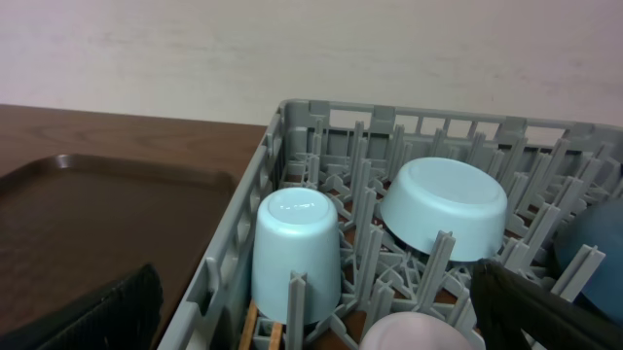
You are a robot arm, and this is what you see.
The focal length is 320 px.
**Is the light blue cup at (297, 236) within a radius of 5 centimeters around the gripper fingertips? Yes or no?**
no

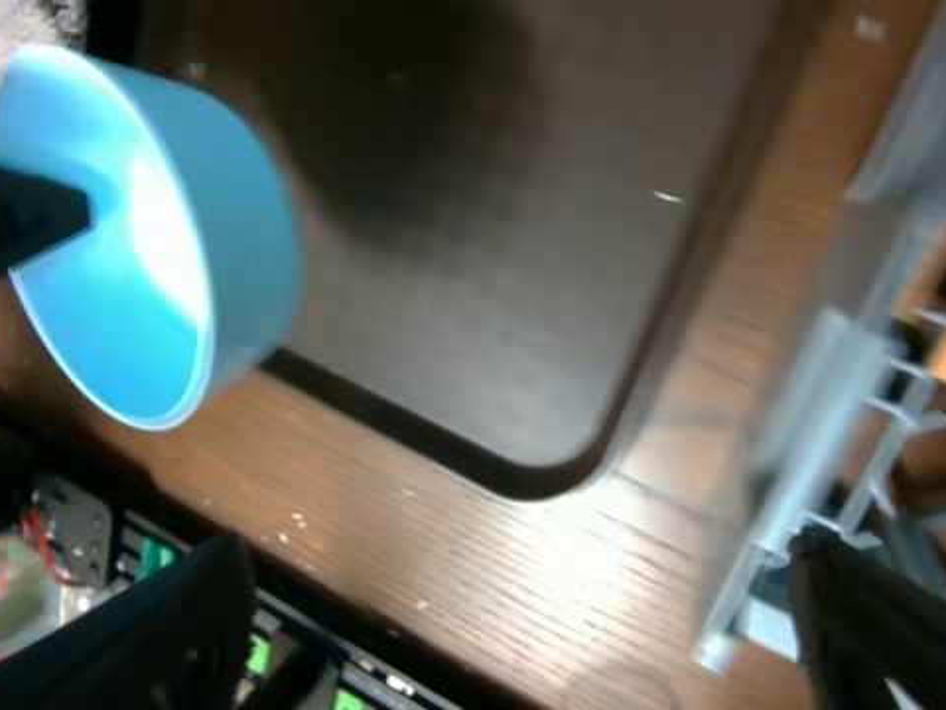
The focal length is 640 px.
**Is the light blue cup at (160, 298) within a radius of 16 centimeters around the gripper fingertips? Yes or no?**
no

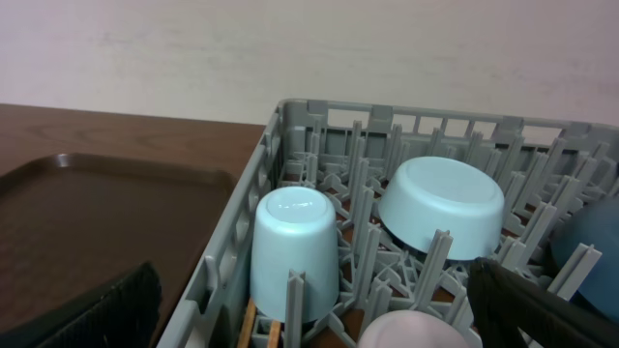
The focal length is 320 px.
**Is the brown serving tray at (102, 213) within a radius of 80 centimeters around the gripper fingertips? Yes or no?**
yes

